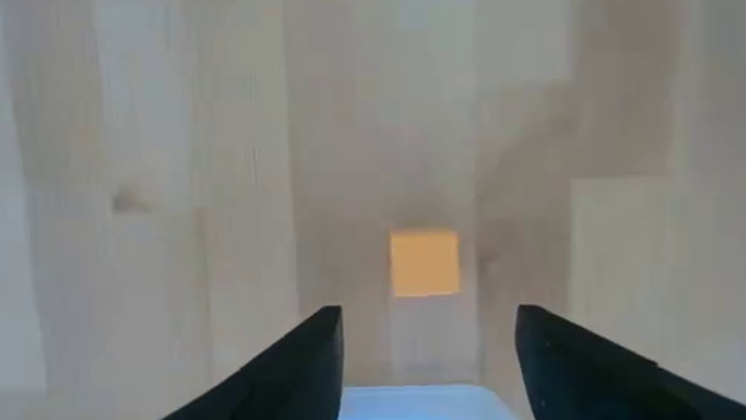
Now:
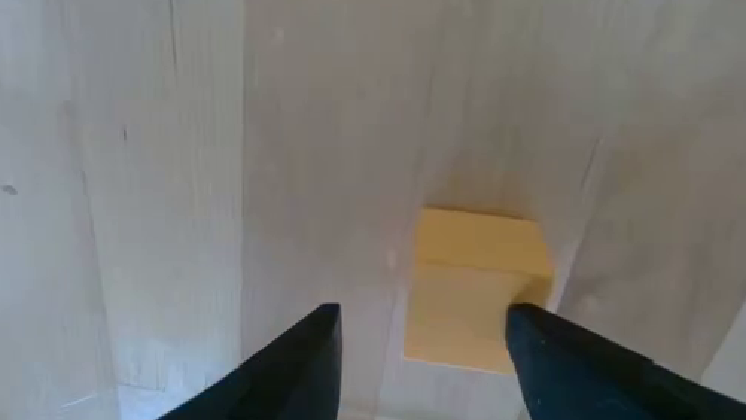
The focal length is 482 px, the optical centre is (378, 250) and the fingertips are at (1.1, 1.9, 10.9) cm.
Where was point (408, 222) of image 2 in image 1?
[384, 243]
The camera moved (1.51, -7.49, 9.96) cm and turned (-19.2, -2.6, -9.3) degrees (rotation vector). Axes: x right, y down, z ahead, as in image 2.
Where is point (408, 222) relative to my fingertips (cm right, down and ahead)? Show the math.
Same point in image 1: (384, 243)
Lens distortion: small
With the camera's turn undone = (384, 243) rotated by (19.2, 2.6, 9.3) degrees = (422, 78)
Parallax in y = 78 - 222 = -144 px
Pixels from centre = 78 - 250 = -172 px
Depth = (focal length * move down - pixels from centre * move ahead) / parallax = (482 * (-7.49) - (-172) * 9.96) / (-144) = (-3610.18 - (-1713.12)) / (-144) = -1897.06 / (-144) = 13.2 cm
Right of the camera = (x - centre x) * depth / focal length = (408 - 378) * 13.2 / 482 = 0.8 cm
Down from the camera = (y - centre y) * depth / focal length = (222 - 250) * 13.2 / 482 = -0.8 cm
Offset = (right, down, depth) - fingertips = (0.8, -0.8, 13.2) - (1.1, 1.9, 10.9) = (-0.3, -2.7, 2.3) cm
Would closing now pinch that exact spot? no
